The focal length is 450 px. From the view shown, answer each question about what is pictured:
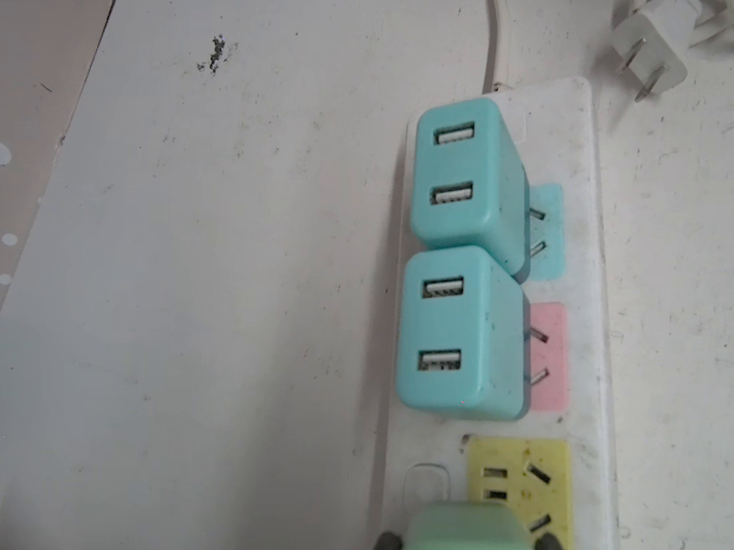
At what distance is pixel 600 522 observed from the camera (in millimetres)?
119

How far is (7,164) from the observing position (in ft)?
1.404

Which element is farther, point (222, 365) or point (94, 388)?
point (94, 388)

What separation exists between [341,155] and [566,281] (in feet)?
0.499

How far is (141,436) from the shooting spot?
0.906 feet

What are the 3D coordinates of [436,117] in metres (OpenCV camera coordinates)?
(0.021, -0.043, 0.132)

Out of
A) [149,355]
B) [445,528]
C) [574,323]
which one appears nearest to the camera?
[445,528]

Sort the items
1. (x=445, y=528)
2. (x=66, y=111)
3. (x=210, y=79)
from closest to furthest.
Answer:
(x=445, y=528) → (x=210, y=79) → (x=66, y=111)

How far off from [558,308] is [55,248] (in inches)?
14.19

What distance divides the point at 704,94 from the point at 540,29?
84 mm

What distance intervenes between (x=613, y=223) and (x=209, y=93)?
274mm

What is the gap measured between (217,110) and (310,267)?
13.9 centimetres

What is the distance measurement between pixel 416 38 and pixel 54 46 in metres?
0.344

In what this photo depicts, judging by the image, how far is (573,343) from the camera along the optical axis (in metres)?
0.136

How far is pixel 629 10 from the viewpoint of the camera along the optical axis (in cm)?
18.7

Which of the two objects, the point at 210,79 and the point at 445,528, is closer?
the point at 445,528

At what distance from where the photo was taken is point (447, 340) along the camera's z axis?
112 mm

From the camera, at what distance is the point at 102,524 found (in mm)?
273

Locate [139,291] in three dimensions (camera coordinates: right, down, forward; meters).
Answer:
(-0.133, 0.011, 0.312)

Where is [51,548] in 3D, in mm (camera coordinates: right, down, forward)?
(-168, 143, 288)

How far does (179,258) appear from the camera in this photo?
302 mm

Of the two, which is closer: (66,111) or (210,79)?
(210,79)

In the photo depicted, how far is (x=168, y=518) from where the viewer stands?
249 mm
